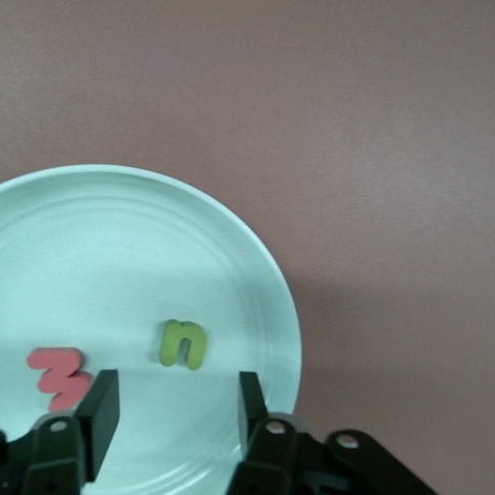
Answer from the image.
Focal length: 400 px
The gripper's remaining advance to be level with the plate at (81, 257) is 0.044 m.
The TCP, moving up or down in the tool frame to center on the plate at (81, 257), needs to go 0.051 m up.
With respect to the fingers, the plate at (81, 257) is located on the left.
